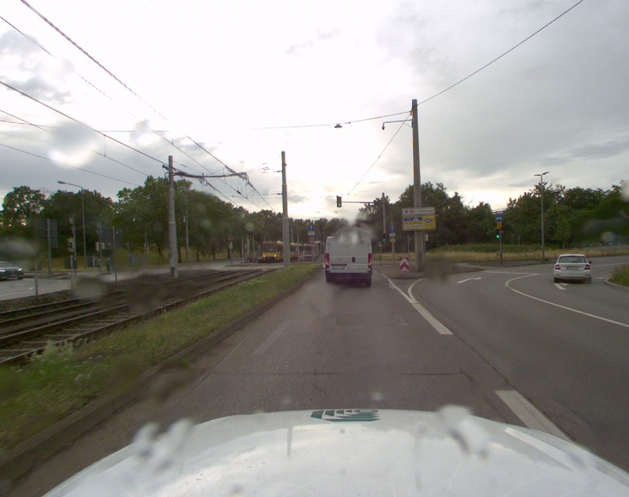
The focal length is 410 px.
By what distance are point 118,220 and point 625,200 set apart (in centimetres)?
8449

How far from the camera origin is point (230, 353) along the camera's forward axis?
20.8 feet

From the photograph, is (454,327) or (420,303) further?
(420,303)

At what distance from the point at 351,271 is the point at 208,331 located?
10.4 m

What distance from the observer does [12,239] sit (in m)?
82.9

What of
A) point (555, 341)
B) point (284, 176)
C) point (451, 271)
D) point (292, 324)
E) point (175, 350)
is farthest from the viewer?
point (284, 176)

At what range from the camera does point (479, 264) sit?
3658 centimetres

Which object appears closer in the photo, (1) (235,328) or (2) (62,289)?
(1) (235,328)

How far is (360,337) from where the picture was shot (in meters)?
7.22

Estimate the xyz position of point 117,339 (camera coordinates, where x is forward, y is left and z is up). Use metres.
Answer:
(6.26, 2.89, -1.33)

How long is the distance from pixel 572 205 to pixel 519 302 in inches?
2358

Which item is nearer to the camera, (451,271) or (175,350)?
(175,350)

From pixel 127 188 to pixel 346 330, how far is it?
7936cm

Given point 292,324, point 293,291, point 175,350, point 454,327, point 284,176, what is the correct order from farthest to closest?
point 284,176 → point 293,291 → point 292,324 → point 454,327 → point 175,350

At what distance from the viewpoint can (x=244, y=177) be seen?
29.8 meters

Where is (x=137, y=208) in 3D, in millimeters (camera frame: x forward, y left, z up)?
(73205, 30338, 6692)

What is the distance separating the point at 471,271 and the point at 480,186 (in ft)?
36.3

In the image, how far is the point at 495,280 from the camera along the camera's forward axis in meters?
20.4

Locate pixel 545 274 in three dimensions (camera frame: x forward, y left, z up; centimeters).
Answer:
(2458, -1429, -159)

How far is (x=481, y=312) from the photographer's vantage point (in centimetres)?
977

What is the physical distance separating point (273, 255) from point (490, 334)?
2416 inches

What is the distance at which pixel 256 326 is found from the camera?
27.8 feet

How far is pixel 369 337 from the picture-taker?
712cm
